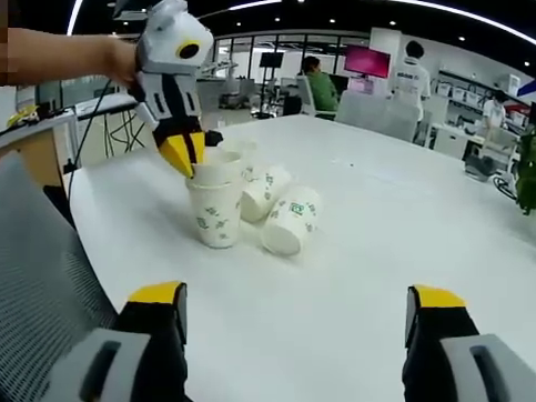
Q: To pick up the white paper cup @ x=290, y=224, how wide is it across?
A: 0.05 metres.
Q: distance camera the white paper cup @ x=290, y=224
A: 0.26 metres.
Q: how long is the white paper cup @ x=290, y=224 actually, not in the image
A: 0.10 metres.
